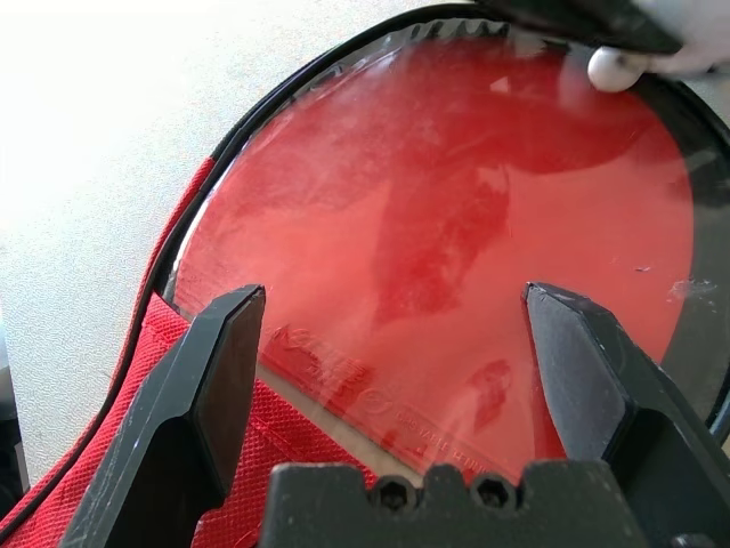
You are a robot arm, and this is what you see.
Operator: What's the camera depth reading for the ping-pong paddle seen at (x=456, y=263), in cm?
Robot: 13.7
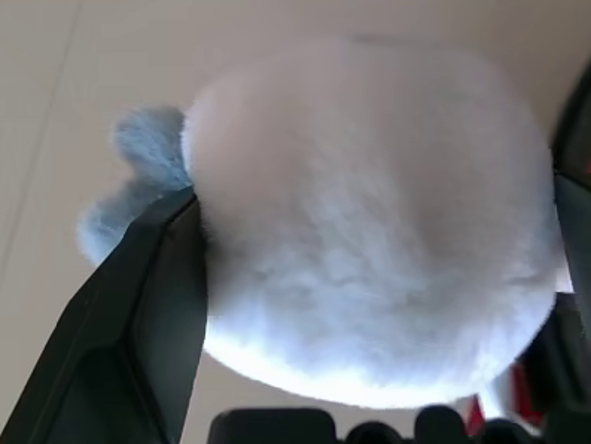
Operator: What's the camera depth reading for the white fluffy pom-pom seen at (x=372, y=219), in cm?
Robot: 10.9
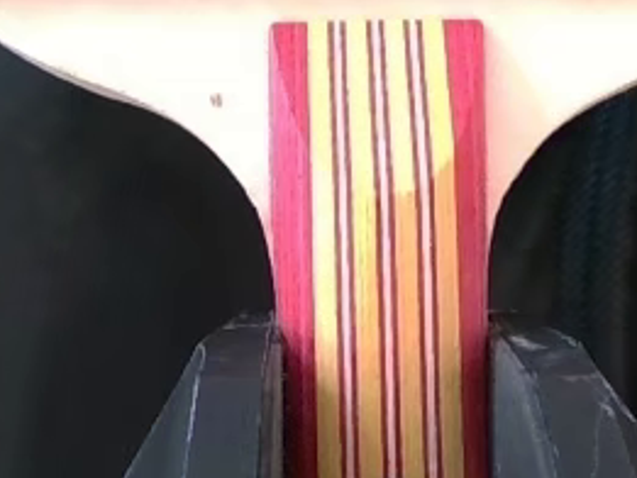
Operator: What's the camera depth reading for the point at (x=425, y=167), in cm?
Robot: 10.8
